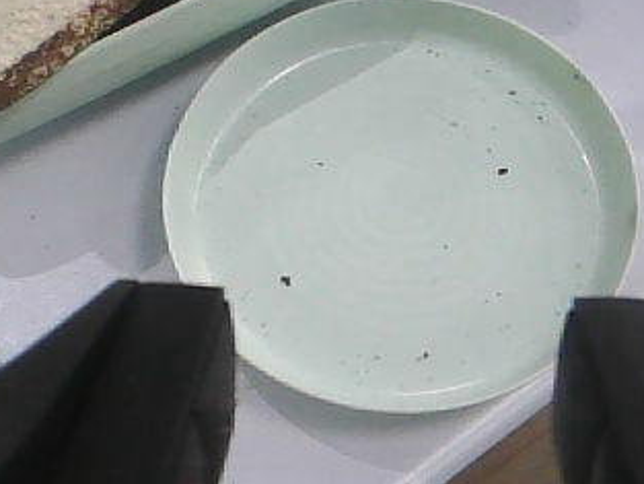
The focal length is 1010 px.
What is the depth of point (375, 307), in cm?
38.2
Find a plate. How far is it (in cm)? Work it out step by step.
Pixel: (400, 182)
Endpoints: (271, 29), (534, 374)
Size in the image = √((534 - 271)² + (374 - 29)²) = 434 px
Actual size ≈ 17.9 cm
Distance = focal length × actual size / size in the image = 1010 × 17.9 / 434 = 41.7 cm
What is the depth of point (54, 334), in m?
0.10
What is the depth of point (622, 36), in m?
0.46
